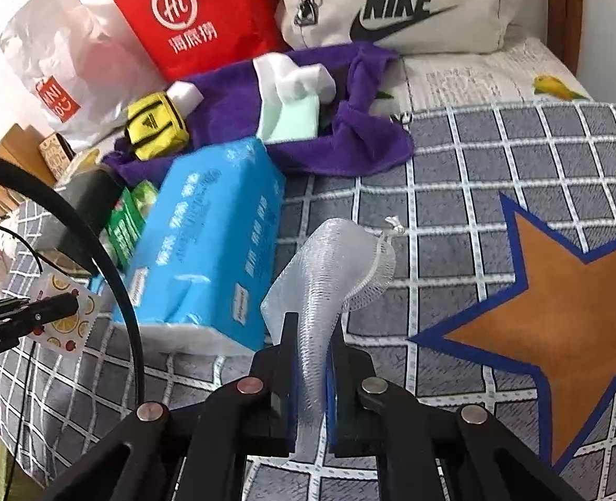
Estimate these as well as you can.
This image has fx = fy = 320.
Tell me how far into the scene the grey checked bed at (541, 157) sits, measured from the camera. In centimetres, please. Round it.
20
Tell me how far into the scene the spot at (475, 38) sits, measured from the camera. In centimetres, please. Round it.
30
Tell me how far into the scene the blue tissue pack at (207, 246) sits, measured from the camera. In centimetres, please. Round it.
18
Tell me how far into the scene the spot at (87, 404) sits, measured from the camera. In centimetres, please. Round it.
21
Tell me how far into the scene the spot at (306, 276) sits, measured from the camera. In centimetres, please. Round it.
12
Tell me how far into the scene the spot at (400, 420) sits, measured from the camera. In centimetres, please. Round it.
6
